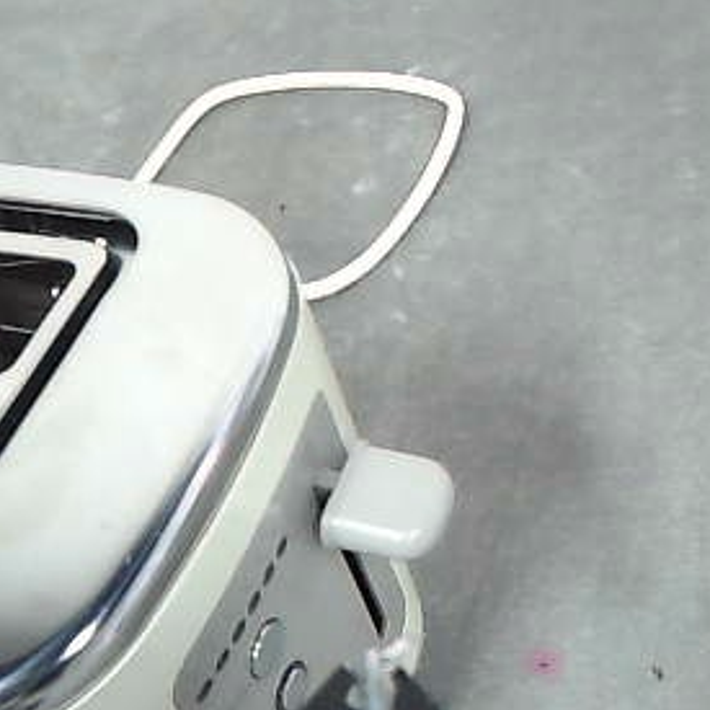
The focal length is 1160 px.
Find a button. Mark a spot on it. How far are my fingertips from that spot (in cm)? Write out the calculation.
Where the fingertips would meet: at (388, 688), depth ≈ 13.4 cm
Button: at (391, 499), depth ≈ 28.1 cm
Ahead = object depth − fingertip depth = 28.1 − 13.4 = 14.7 cm
Right of the fingertips ≈ 0.0 cm
Down from the fingertips ≈ -1.7 cm
Total distance = √(ahead² + right² + down²) = √(14.7² + 0.0² + (-1.7)²) = 14.8 cm
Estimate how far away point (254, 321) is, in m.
0.257
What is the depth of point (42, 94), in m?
0.658
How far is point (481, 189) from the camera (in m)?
0.535
